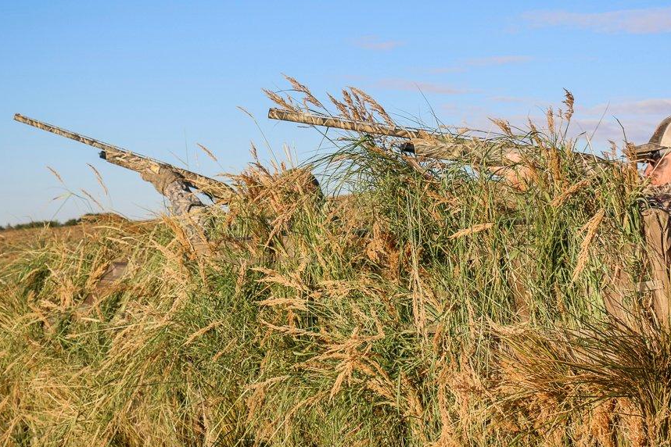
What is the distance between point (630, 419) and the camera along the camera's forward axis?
3.00 m

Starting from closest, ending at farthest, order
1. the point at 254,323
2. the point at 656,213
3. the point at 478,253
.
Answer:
the point at 656,213 → the point at 478,253 → the point at 254,323

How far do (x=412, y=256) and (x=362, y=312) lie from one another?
386 millimetres

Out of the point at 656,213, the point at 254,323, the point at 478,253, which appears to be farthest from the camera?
the point at 254,323

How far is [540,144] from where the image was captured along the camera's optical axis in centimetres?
387

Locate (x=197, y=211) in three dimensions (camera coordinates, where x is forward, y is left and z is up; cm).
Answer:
(510, 90, 8)

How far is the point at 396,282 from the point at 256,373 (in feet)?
3.50

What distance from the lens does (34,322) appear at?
625 centimetres

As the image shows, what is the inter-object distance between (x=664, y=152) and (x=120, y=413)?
3742mm

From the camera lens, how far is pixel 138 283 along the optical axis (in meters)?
5.47

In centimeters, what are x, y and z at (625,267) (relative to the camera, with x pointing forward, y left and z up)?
(327, -126, -19)

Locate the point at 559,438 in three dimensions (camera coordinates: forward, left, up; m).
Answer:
(3.22, -0.95, -0.91)

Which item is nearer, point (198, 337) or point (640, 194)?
point (640, 194)

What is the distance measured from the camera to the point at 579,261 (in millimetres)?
3054

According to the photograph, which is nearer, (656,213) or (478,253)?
(656,213)

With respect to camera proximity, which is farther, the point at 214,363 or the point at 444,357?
the point at 214,363

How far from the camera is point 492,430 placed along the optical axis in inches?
135

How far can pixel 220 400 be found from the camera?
458 centimetres

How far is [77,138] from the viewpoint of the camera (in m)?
10.3

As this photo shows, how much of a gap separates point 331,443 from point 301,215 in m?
1.29

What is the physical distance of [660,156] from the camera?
454 cm

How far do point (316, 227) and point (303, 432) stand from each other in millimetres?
1128

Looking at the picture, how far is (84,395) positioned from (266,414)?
65.9 inches
